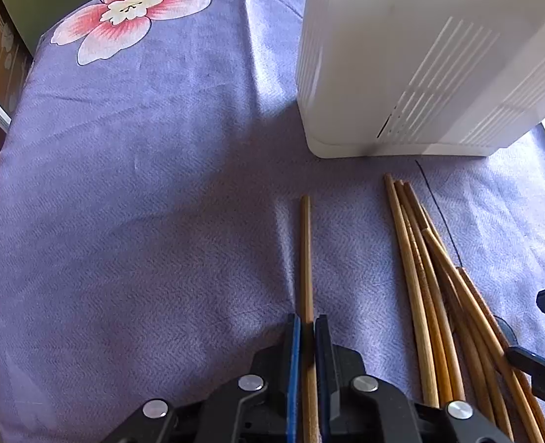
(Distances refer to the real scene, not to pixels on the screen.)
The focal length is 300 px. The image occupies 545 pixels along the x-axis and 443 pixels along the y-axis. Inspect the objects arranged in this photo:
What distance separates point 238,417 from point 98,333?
0.093m

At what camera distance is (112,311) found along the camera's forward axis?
0.123 meters

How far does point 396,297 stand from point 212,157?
113 millimetres

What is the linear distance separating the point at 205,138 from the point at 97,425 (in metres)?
0.157

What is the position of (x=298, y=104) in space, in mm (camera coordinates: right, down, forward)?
(13, -65, 160)

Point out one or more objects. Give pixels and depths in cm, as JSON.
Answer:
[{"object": "single wooden chopstick", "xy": [307, 263], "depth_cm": 13.2}, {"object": "purple flowered tablecloth", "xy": [136, 174], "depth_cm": 14.7}, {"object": "white slotted utensil holder", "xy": [432, 51], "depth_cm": 8.0}]

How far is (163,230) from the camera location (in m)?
0.137

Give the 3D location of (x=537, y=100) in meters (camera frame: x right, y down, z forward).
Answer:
(0.126, -0.065, 0.096)

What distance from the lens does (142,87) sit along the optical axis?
0.169 metres

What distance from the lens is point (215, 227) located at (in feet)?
0.454

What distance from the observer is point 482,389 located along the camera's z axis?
0.109 metres

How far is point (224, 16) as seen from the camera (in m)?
0.198

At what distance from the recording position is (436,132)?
0.428 feet

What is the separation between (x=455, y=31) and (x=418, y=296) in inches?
4.45

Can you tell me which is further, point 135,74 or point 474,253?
point 135,74

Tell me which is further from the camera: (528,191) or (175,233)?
(528,191)

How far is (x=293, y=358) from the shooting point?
0.089 m

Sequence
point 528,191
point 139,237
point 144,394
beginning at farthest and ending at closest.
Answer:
point 528,191, point 139,237, point 144,394
